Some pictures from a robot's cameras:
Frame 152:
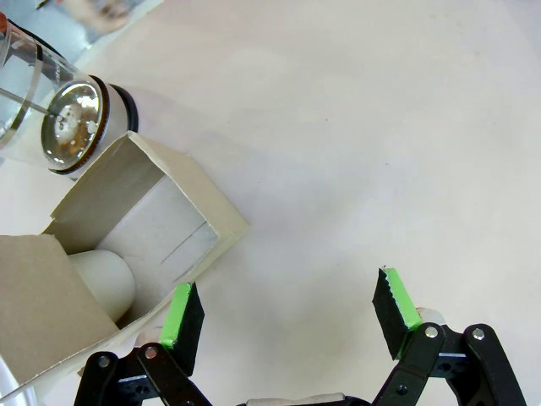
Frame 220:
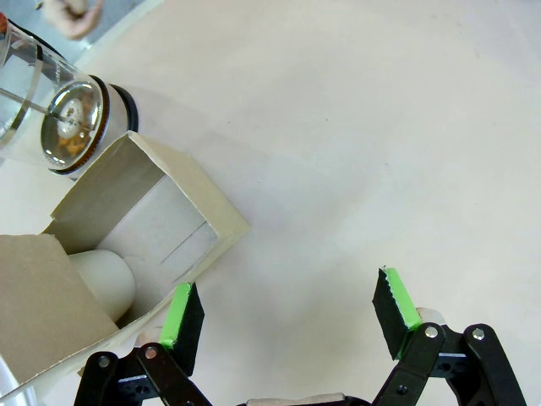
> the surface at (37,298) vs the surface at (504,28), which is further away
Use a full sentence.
Of the surface at (37,298) and the surface at (504,28), the more distant from the viewpoint is the surface at (504,28).
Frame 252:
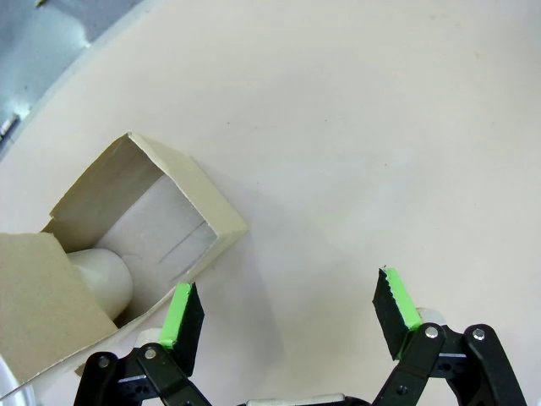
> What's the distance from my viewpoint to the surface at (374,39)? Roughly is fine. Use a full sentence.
Judging by eye, the surface at (374,39) is 240 millimetres from the camera.
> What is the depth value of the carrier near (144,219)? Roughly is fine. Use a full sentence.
Looking through the camera, the carrier near (144,219) is about 257 millimetres away.
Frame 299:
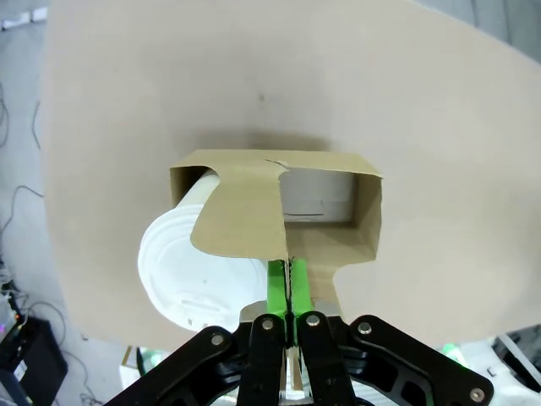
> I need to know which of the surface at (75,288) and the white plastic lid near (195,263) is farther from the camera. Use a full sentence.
Of the two, the surface at (75,288) and the white plastic lid near (195,263), the farther is the surface at (75,288).
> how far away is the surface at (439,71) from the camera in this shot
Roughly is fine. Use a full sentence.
The depth of the surface at (439,71) is 363 millimetres.
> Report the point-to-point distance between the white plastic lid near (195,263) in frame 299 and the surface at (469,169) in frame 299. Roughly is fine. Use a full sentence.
The distance separating the white plastic lid near (195,263) in frame 299 and the surface at (469,169) in frame 299 is roughly 439 millimetres.
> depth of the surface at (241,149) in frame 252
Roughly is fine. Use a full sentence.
The image puts the surface at (241,149) in frame 252 at a depth of 249 millimetres.
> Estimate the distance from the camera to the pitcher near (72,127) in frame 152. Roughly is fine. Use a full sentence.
Judging by eye, the pitcher near (72,127) in frame 152 is 193 millimetres from the camera.
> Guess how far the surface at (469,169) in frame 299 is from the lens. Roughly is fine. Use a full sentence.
The estimated depth of the surface at (469,169) in frame 299 from the camera is 414 millimetres.
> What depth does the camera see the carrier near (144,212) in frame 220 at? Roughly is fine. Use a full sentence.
The distance between the camera and the carrier near (144,212) in frame 220 comes out to 258 millimetres.
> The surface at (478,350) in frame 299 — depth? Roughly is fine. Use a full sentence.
Relative to the camera, the surface at (478,350) in frame 299 sits at a depth of 675 millimetres.
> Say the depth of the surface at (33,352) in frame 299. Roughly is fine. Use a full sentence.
Seen from the camera, the surface at (33,352) in frame 299 lies at a depth of 1271 millimetres.
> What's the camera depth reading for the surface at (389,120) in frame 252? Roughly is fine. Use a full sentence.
The distance between the lens and the surface at (389,120) in frame 252 is 235 millimetres.
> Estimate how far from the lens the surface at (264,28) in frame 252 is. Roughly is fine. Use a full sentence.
Along the camera's viewing axis, the surface at (264,28) in frame 252 is 254 millimetres out.
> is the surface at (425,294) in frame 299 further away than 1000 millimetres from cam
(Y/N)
N
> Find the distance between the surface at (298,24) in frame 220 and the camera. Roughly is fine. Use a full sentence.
The depth of the surface at (298,24) in frame 220 is 250 millimetres.
